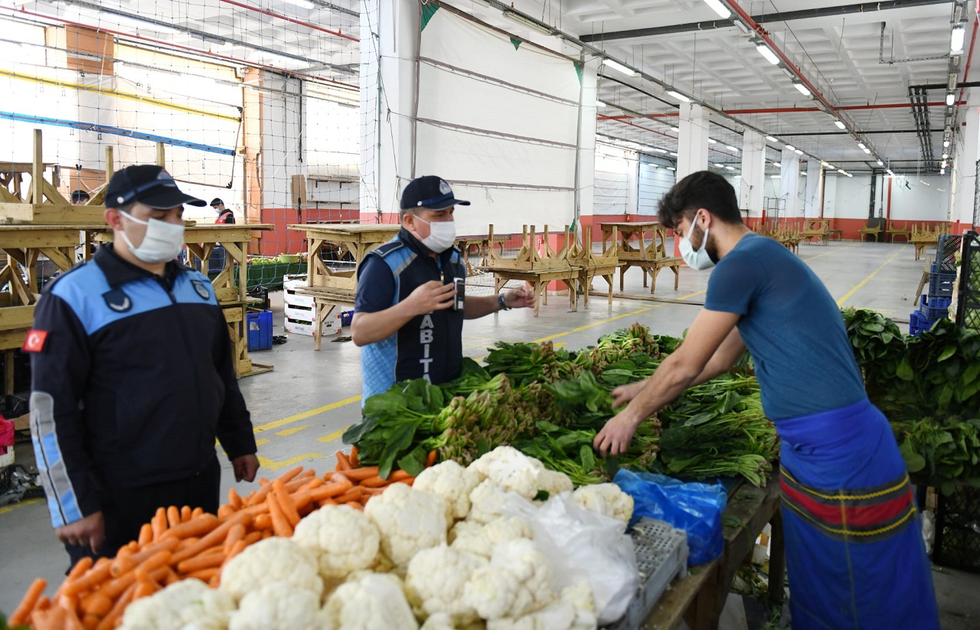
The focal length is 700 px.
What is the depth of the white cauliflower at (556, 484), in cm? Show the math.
Endpoints: (538, 485), (573, 485)
Actual size: about 11.0 cm
Apparent size = 573 - 538 = 35 px
Depth = focal length * actual size / apparent size = 700 * 11.0 / 35 = 220.0 cm
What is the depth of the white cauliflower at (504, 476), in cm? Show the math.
Endpoints: (472, 462), (535, 495)
Actual size: about 22.0 cm
Apparent size = sqrt((535 - 472)^2 + (495 - 462)^2) = 71 px
Depth = focal length * actual size / apparent size = 700 * 22.0 / 71 = 216.9 cm
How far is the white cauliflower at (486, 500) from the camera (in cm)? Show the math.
Endpoints: (487, 478), (487, 523)
Actual size: about 12.7 cm
Apparent size = 523 - 478 = 45 px
Depth = focal length * actual size / apparent size = 700 * 12.7 / 45 = 197.6 cm
